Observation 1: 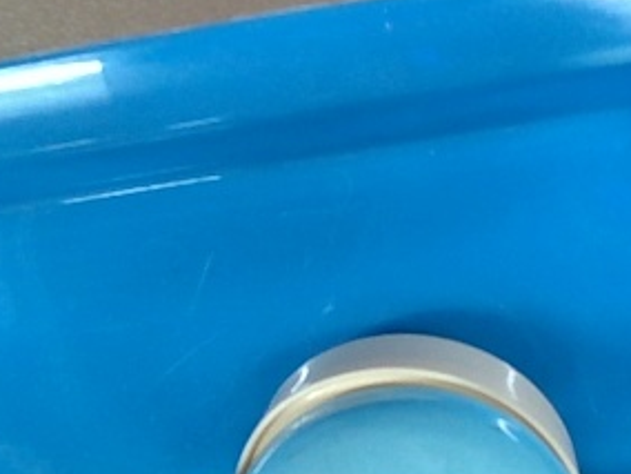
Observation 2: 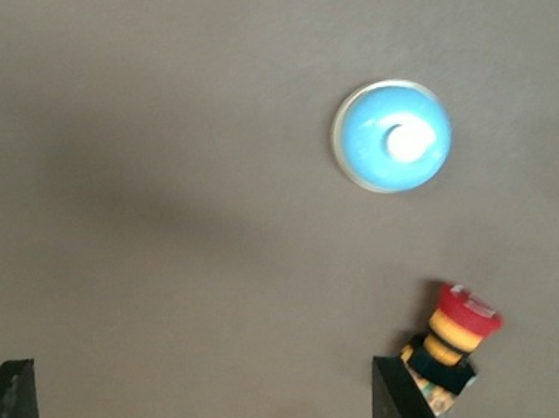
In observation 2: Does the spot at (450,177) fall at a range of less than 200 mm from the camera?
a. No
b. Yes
a
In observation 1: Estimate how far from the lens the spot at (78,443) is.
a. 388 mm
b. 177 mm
b
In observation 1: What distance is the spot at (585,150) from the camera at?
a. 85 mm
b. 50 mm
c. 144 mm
c
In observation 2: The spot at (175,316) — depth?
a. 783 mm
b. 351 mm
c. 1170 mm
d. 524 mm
b
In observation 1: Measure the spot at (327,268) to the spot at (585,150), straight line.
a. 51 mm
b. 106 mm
a
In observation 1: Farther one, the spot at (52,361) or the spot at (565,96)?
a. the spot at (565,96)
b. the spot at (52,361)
b
